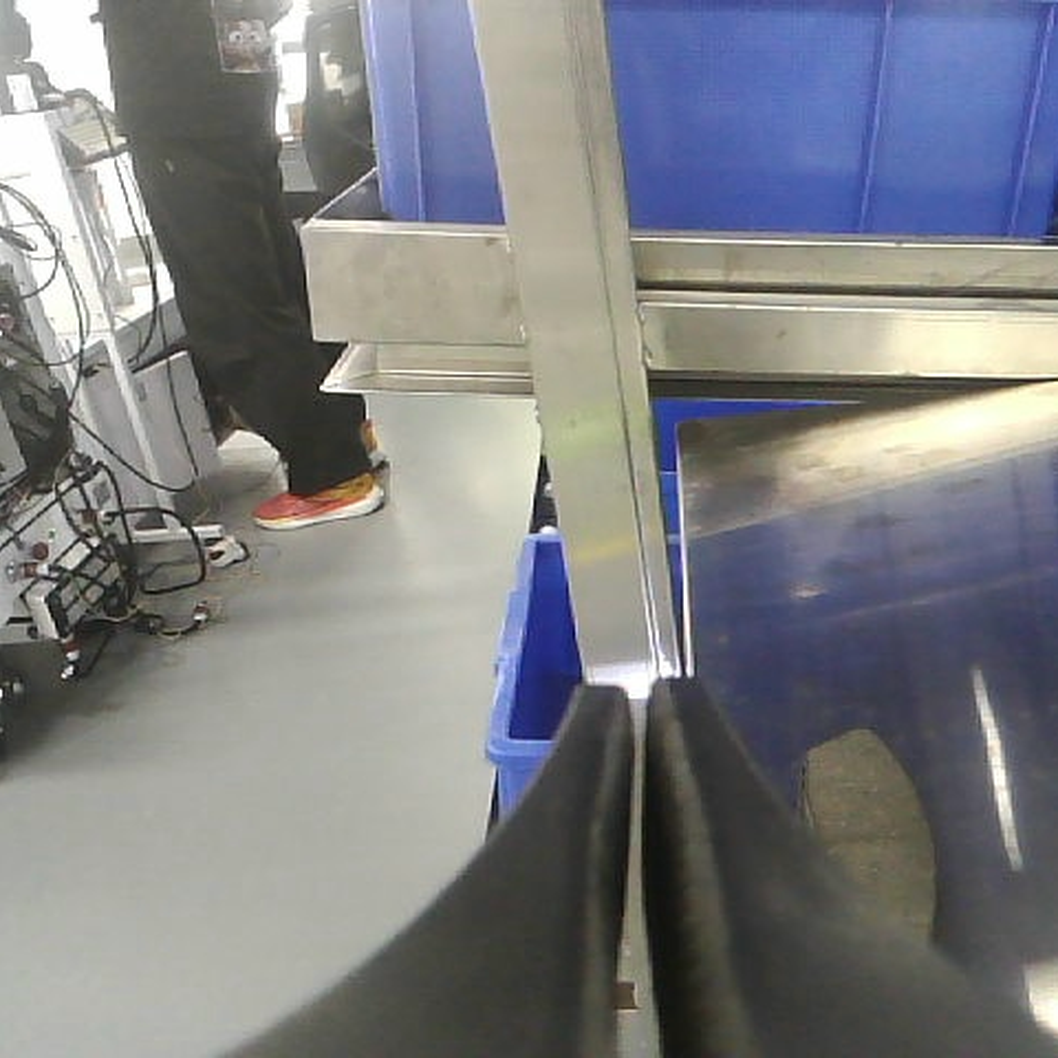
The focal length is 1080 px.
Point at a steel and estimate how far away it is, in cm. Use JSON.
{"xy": [702, 336], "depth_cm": 61.9}
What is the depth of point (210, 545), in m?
2.51
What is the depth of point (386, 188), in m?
0.73
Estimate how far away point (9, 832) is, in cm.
168.8
